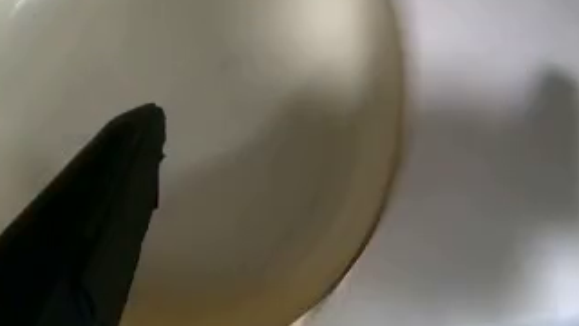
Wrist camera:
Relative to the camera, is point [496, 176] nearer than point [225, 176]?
yep
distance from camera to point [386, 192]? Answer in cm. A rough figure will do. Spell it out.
nineteen centimetres
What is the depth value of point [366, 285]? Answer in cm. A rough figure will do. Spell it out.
nineteen centimetres
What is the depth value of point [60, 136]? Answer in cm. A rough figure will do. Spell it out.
twenty-two centimetres
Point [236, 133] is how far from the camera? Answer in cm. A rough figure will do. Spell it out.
twenty-one centimetres
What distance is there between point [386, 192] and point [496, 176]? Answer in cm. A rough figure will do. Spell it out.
three centimetres
